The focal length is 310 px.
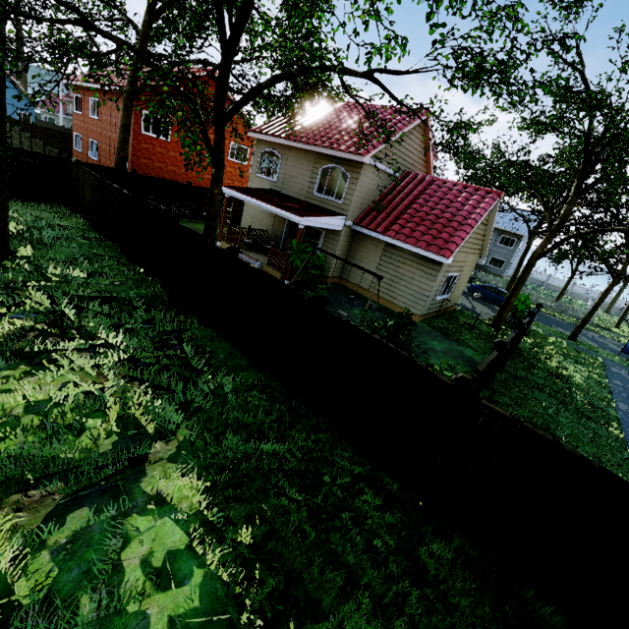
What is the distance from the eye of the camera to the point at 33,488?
4.12 m

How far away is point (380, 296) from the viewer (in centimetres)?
1625

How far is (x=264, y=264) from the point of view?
51.0 ft

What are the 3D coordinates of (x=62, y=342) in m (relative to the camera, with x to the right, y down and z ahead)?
(-5.31, 0.59, 6.63)

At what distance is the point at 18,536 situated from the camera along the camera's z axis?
11.6 ft

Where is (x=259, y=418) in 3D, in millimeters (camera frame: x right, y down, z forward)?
(-1076, 2045, 6203)

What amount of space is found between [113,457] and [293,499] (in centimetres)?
285

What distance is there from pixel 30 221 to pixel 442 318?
19.1 metres

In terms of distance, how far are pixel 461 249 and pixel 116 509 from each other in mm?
15727

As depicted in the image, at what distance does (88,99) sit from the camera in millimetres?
25297

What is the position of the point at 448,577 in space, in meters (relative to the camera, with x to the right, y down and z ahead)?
(1.88, 3.68, 4.41)

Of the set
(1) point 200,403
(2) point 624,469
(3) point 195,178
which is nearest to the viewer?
(1) point 200,403

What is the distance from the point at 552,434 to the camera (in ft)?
29.7

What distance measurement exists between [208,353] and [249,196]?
33.0ft

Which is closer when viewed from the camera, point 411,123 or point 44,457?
point 44,457

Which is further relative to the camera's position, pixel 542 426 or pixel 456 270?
pixel 456 270

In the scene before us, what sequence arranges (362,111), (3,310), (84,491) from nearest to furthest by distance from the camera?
(84,491) < (3,310) < (362,111)

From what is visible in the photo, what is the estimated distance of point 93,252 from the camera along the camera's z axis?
11.8 m

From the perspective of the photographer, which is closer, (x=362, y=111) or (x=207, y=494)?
(x=207, y=494)

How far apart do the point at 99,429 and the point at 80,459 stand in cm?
48

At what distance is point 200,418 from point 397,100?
9.27 m

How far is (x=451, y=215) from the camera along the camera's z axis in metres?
14.8

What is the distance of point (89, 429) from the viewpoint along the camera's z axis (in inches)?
189
